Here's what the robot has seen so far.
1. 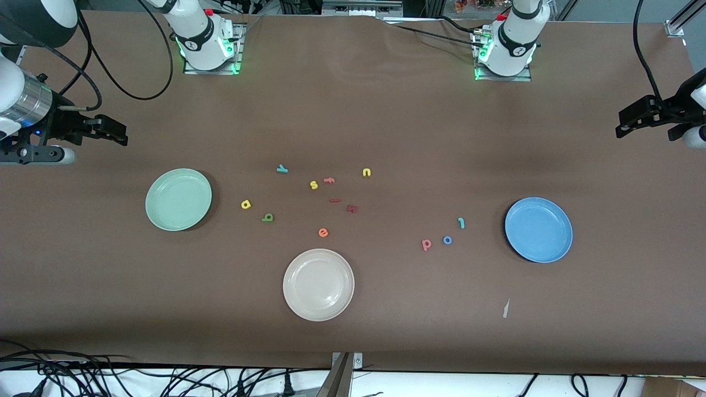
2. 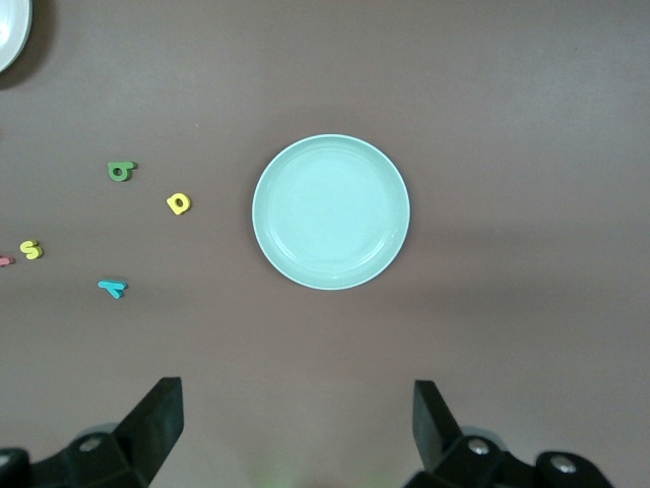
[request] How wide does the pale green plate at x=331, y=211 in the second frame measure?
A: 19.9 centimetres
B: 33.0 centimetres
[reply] A
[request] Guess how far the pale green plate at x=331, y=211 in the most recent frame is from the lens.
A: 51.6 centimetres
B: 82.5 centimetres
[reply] A
